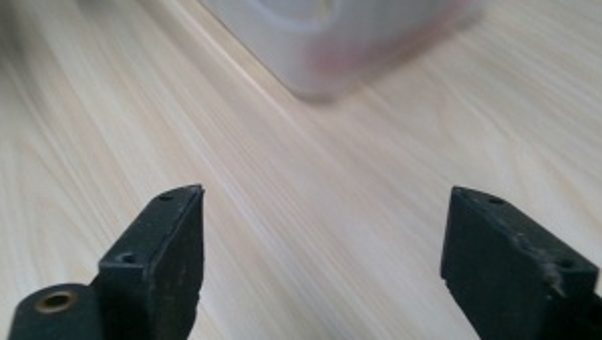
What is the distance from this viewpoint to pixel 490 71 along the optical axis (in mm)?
225

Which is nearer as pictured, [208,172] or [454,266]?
[454,266]

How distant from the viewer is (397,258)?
0.554ft

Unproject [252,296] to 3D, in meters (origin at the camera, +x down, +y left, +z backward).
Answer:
(0.048, 0.018, -0.163)

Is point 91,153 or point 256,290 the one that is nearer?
point 256,290

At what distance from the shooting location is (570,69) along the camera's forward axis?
0.223 meters

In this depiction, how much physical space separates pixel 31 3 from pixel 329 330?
0.288m

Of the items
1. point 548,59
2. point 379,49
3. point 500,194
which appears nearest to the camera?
point 500,194

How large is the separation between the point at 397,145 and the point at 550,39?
110mm

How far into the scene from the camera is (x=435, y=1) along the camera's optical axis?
0.207 meters

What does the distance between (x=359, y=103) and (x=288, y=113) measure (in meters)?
0.035

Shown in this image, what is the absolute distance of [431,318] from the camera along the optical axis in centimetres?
15.5

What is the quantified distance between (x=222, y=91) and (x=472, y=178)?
0.127 meters

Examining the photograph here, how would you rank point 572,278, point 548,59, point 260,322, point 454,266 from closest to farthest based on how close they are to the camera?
point 572,278 → point 454,266 → point 260,322 → point 548,59

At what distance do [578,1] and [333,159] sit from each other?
0.578 feet

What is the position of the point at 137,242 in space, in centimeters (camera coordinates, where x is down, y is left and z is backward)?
(1.2, 2.8, -7.3)

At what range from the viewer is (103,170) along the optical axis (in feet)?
0.661

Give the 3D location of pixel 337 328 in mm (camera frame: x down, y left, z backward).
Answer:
(57, -13, -154)

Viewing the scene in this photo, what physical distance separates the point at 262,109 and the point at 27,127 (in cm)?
12.3

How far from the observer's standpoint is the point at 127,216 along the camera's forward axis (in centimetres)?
18.6

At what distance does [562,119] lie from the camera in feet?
0.671

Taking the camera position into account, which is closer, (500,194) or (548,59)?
(500,194)

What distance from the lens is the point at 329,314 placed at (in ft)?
0.517
